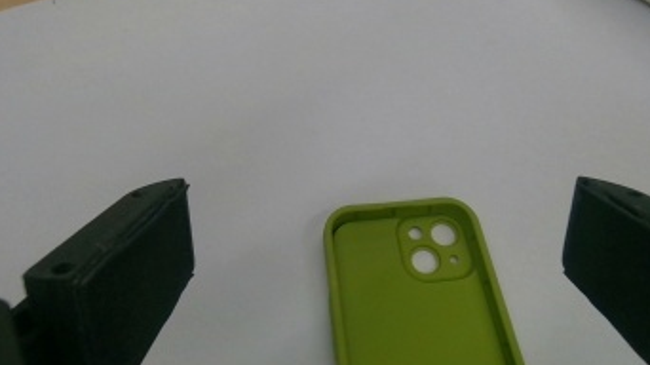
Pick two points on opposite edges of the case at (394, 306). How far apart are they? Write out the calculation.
Real size ≈ 7.7 cm
Opposite edges: (332, 313), (500, 296)
Size in pixels = √((500 - 332)² + (313 - 296)²) = 169 px
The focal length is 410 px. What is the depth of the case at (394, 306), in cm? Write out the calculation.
Distance from the camera = focal length × real size / size in pixels = 410 × 7.7 / 169 = 18.7 cm
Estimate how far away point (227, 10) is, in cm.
30.4
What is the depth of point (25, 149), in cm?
23.0
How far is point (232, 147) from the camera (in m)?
0.24
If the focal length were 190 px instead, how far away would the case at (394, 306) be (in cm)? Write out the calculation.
Distance from the camera = focal length × real size / size in pixels = 190 × 7.7 / 169 = 8.7 cm
